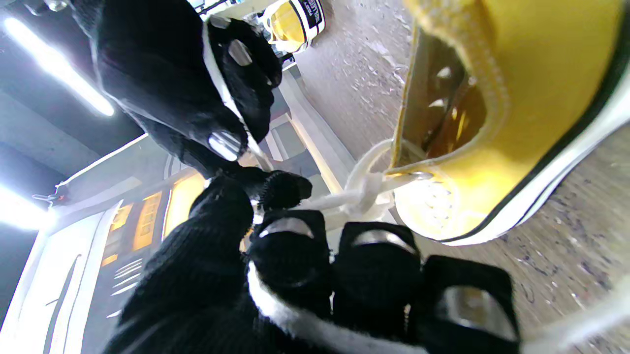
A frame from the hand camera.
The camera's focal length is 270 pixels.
- Is it the spot at x=586, y=104 or the spot at x=122, y=155 that's farther from the camera? Answer in a sentence.
- Of the spot at x=586, y=104 and the spot at x=122, y=155, the one farther from the camera is the spot at x=122, y=155.
- Out of the spot at x=220, y=167 and the spot at x=180, y=186, which is closer in? Answer in a sentence.
- Weighing the spot at x=220, y=167 against the spot at x=180, y=186 for camera distance, the nearer is the spot at x=220, y=167.
- Pick the nearer of the spot at x=536, y=162 and the spot at x=325, y=132. Answer in a sentence.
- Of the spot at x=325, y=132 and the spot at x=536, y=162, the one nearer the lens is the spot at x=536, y=162.
- So how far away from us is the spot at x=153, y=313 in this picture? Use centimetres. A rough figure will do. Answer in a sentence.
- Measured from the camera, the spot at x=153, y=313 is 8 centimetres away.
